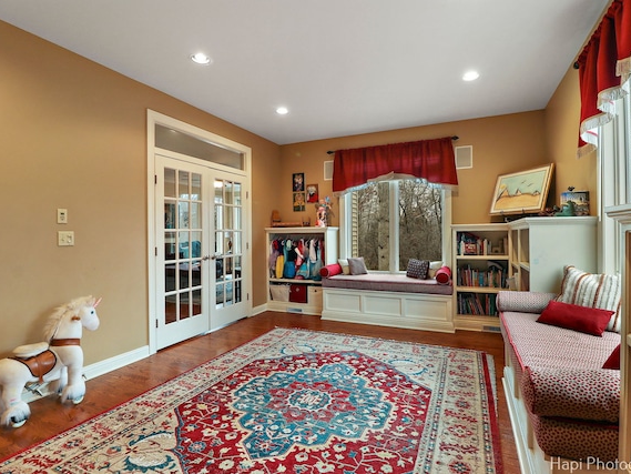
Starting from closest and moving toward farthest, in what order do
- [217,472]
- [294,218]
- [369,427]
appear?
1. [217,472]
2. [369,427]
3. [294,218]

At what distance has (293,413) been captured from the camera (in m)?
2.02

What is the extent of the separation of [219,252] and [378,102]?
259 cm

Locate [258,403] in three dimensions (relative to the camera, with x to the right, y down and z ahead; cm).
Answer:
(-37, 111, 214)

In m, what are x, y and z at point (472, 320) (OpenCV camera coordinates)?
(1.87, 0.99, 3.72)

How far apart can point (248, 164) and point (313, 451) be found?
143 inches

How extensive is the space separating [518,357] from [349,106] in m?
3.00

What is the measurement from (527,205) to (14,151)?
178 inches

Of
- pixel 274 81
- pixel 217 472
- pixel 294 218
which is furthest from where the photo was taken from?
pixel 294 218

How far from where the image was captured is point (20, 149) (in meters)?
2.28

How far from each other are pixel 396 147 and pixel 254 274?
2.70 m

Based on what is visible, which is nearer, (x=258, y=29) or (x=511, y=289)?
(x=258, y=29)

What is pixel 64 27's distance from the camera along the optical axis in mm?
2278

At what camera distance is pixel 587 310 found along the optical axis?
198 cm

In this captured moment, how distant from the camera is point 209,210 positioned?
12.6 ft

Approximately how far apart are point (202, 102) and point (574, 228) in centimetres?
374

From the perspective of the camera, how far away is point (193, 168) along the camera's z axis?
3.64m

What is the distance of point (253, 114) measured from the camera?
389 cm

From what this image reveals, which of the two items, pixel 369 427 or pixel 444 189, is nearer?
pixel 369 427

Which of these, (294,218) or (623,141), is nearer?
(623,141)

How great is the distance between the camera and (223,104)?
3592 millimetres

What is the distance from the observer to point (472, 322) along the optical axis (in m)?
3.71

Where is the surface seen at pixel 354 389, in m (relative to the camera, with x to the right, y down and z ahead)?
(0.28, 1.10, 2.31)
